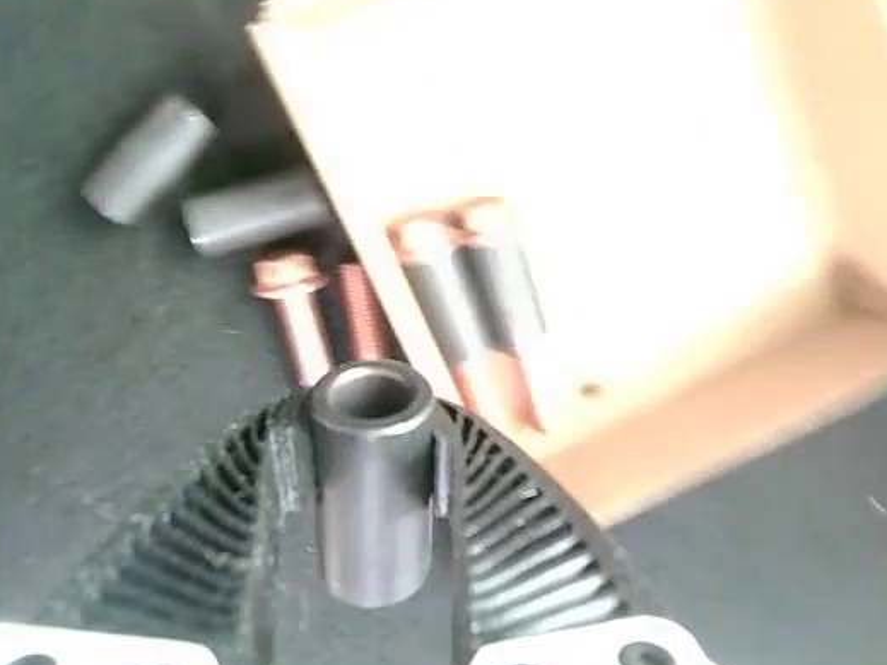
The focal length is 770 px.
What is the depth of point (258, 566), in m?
0.095
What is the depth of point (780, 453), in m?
0.291
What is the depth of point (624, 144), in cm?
25.0
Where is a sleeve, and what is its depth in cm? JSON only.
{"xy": [375, 494], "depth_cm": 12.1}
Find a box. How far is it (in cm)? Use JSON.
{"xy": [669, 153], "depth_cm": 25.4}
